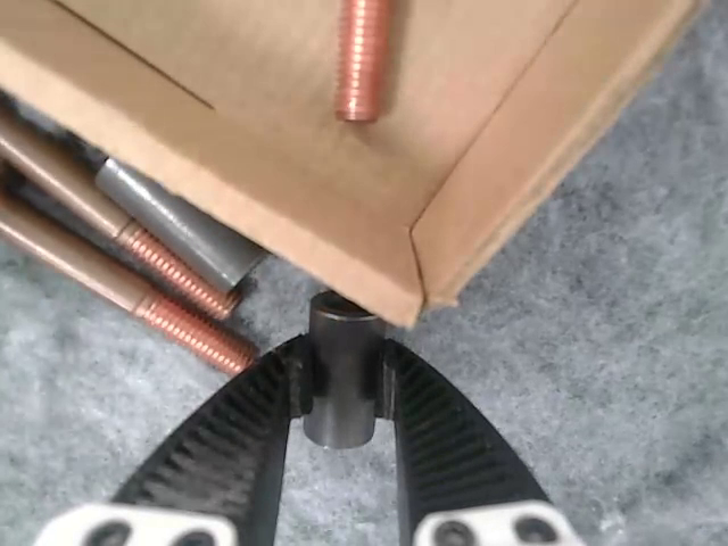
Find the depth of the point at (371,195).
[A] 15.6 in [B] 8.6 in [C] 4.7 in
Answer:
C
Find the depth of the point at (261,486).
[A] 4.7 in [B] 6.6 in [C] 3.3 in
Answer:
C
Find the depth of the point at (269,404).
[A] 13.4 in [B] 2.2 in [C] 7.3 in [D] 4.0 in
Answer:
D
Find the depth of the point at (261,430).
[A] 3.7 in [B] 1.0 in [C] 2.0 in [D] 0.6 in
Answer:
A
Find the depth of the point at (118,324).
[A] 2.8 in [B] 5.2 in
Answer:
B
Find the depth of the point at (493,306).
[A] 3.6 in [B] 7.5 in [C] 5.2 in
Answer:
C
